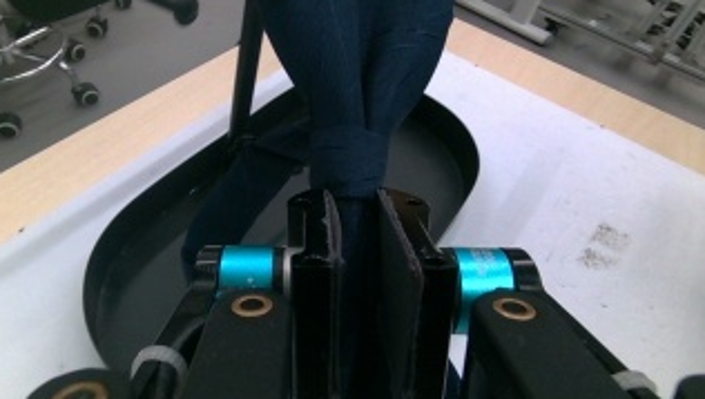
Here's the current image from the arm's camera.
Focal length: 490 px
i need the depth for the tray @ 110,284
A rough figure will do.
25 centimeters
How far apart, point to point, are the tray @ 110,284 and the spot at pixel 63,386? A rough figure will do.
23 centimeters
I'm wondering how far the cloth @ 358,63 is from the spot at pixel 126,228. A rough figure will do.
22 centimeters
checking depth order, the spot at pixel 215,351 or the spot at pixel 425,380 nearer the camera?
the spot at pixel 215,351
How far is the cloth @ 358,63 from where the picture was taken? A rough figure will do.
9 centimeters
